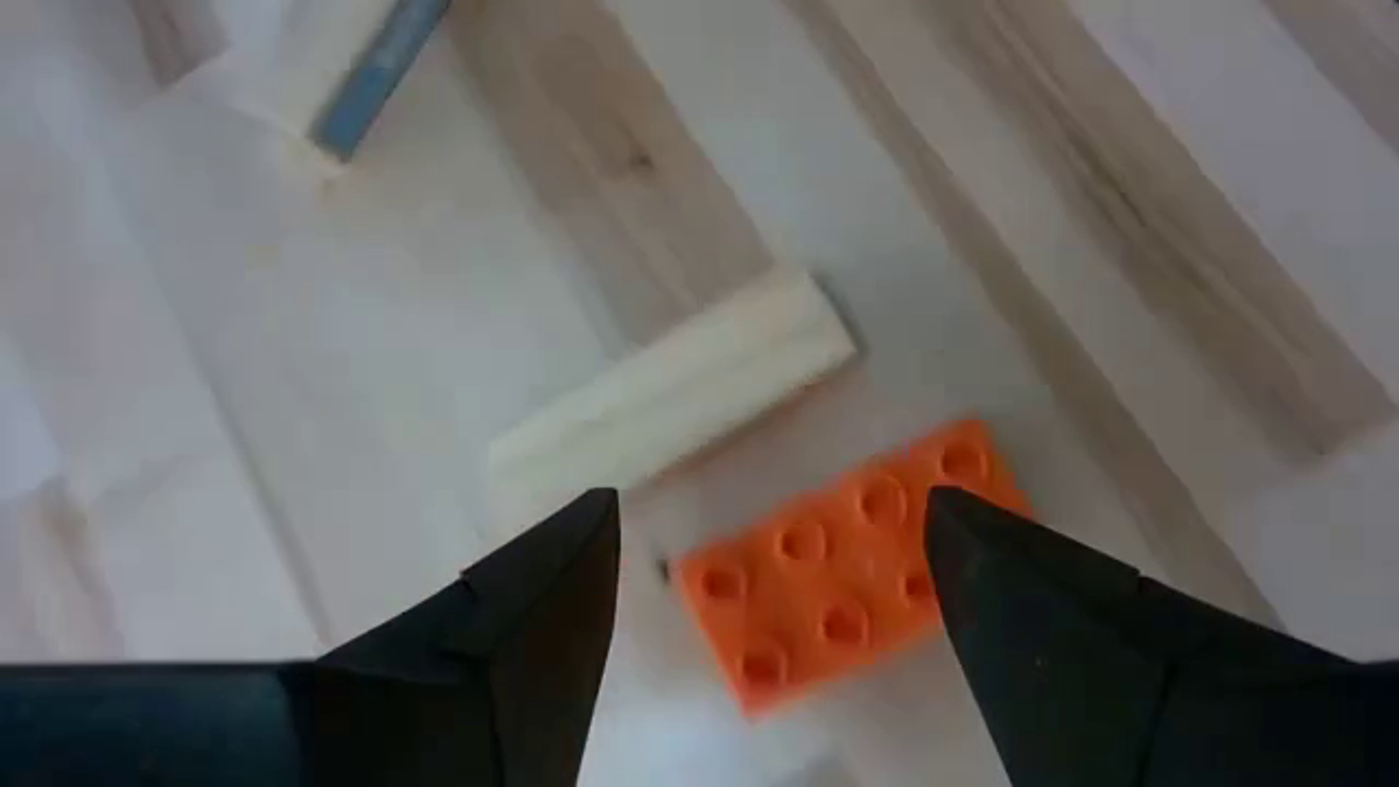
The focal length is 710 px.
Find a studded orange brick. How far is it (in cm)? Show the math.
Location: (809, 591)
Endpoints: (823, 490), (903, 646)
Apparent size = √((903 − 823)² + (646 − 490)²) = 175 px
Actual size ≈ 3.1 cm
Depth = focal length × actual size / apparent size = 710 × 3.1 / 175 = 12.6 cm
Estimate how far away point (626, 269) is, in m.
0.167
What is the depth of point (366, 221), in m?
0.177
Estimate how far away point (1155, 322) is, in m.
0.150
